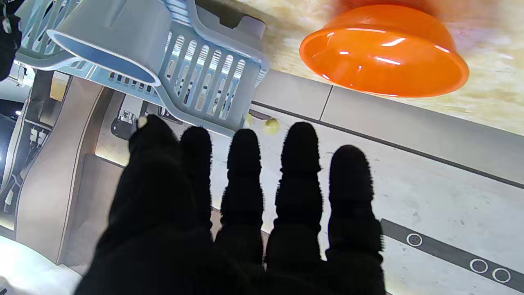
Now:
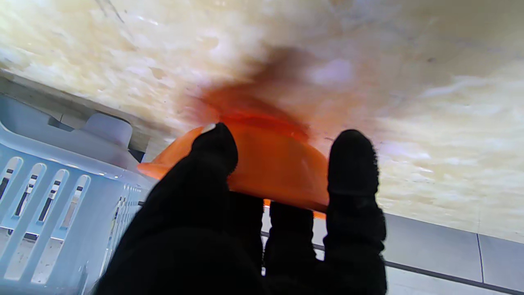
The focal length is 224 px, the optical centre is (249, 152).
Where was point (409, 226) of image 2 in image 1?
[488, 136]
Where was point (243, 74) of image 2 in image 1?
out of view
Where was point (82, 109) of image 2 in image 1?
[234, 13]
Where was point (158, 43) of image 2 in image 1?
out of view
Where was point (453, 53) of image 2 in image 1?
out of view
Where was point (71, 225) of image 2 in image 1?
[235, 92]
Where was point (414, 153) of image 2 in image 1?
[498, 39]
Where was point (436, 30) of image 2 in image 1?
out of view
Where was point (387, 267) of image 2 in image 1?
[452, 166]
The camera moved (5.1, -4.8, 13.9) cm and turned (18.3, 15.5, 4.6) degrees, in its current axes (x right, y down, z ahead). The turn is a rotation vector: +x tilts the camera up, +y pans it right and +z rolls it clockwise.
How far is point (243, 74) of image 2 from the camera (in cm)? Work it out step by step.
Same point in image 1: out of view, so can't triangulate
Estimated depth ≈ 12.5 cm
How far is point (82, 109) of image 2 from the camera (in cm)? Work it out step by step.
Same point in image 1: (234, 13)
Lens distortion: small
Corrected for the turn = (234, 13) rotated by (-18.3, -15.5, -4.6) degrees = (168, 97)
Parallax in x = 168 - 82 = 86 px
Pixels from centre = 168 - 249 = -81 px
Depth = (focal length × move right - pixels from centre × move ahead) / parallax = (224 × 5.1 - (-81) × 13.9) / 86 = (1142.4 - (-1125.9)) / 86 = 2268.3 / 86 = 26.4 cm
